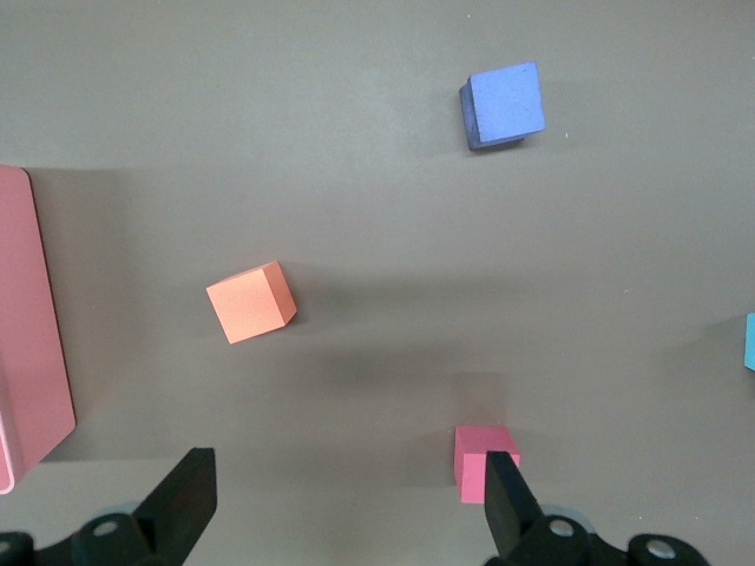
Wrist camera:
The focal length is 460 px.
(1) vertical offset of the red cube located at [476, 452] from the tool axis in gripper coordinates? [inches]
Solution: 5.3 in down
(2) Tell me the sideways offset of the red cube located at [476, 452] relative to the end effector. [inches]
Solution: 4.2 in right
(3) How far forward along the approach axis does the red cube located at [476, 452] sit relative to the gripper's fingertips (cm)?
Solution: 29.6 cm
